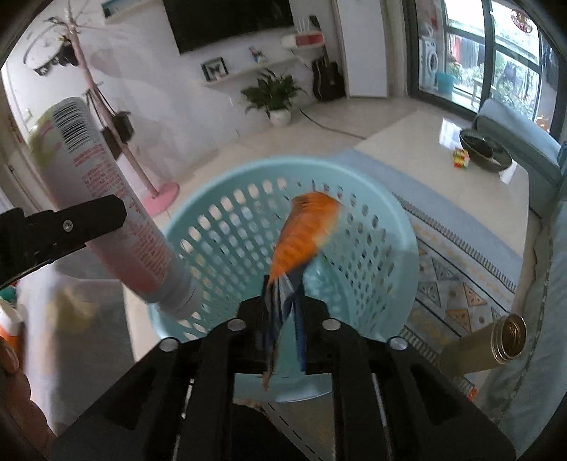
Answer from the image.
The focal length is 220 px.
Where along the depth axis is pixel (402, 267), counting from the camera in millimeters? Answer: 158 millimetres
How far back from the lens is pixel (258, 371) in millimeters? Answer: 68 millimetres
Is pixel (312, 337) in front of pixel (327, 80), as seen from the camera? Write 1 for yes and 0 for no. Answer: 1
How far from the camera would you say pixel (391, 272) is in millimeters? Answer: 193 millimetres
Please report the distance between the lens and pixel (206, 273). I need it in millimeters. Answer: 283 millimetres
How far would I have to move to get from pixel (327, 80) to pixel (206, 273) in a straight line in millimeters? Answer: 2383 millimetres
Find the distance between pixel (420, 112) and the camera. I need it in millimeters. Answer: 862 millimetres
